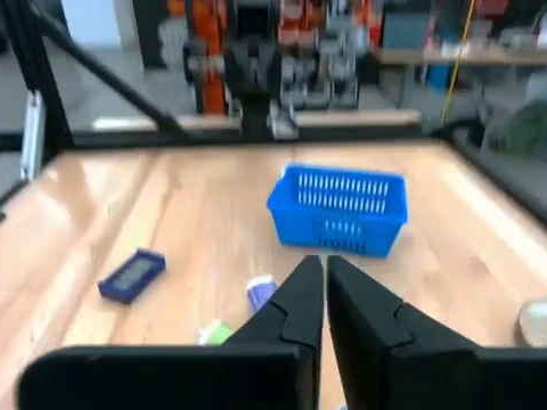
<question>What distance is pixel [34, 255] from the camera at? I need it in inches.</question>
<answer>16.8in</answer>
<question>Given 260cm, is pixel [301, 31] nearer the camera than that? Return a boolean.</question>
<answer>true</answer>
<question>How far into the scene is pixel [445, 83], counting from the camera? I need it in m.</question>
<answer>3.231m</answer>
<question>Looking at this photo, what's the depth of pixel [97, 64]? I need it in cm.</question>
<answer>62.8cm</answer>
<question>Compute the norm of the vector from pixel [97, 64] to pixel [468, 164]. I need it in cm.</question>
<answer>64.6cm</answer>
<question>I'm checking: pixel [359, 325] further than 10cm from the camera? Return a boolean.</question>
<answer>false</answer>
